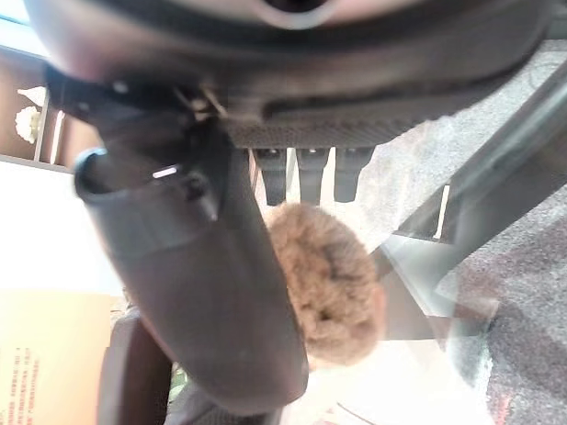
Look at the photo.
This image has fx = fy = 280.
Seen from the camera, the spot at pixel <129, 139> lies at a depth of 54 millimetres.
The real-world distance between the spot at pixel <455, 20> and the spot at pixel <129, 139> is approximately 58 millimetres.
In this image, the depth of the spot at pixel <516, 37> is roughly 43 millimetres.
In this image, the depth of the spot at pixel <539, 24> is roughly 43 millimetres.
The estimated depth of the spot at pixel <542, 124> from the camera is 207 millimetres.
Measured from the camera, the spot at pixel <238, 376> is 81 millimetres away.
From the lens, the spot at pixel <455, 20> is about 40 millimetres away.
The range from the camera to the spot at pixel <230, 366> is 78 millimetres.
